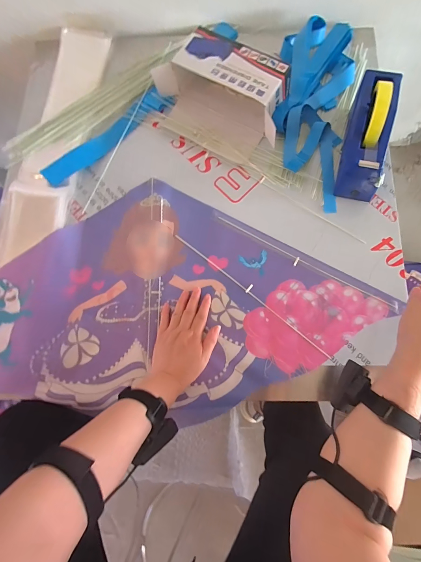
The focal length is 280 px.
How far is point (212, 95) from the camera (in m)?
0.531
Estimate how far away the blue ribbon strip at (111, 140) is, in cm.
59.4
